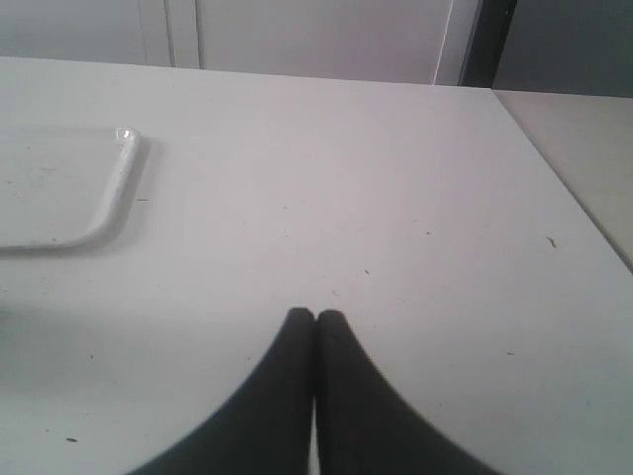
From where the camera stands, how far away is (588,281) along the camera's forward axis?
38.1 centimetres

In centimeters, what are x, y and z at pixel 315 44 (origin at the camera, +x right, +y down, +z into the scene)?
(0.0, -39.0, 110.6)

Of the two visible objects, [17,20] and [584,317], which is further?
[17,20]

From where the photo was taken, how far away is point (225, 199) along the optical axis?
0.439 metres

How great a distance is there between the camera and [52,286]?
341 millimetres

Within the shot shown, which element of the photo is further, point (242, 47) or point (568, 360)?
point (242, 47)

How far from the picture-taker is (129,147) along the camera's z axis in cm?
49.2

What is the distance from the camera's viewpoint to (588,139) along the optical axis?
1.952 ft

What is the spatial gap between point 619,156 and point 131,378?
21.87 inches

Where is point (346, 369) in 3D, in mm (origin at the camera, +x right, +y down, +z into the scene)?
(6, 27, 88)

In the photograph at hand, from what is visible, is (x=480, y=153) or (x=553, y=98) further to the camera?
(x=553, y=98)

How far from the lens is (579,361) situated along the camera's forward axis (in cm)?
31.9

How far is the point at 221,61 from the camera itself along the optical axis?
1.126m

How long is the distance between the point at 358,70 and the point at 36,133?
2.584ft

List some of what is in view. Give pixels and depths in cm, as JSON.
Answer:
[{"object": "tray", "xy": [114, 193], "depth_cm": 42.7}]

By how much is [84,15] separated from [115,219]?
0.861 metres

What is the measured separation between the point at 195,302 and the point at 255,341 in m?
0.055

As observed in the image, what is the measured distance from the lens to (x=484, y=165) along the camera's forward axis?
0.520 meters
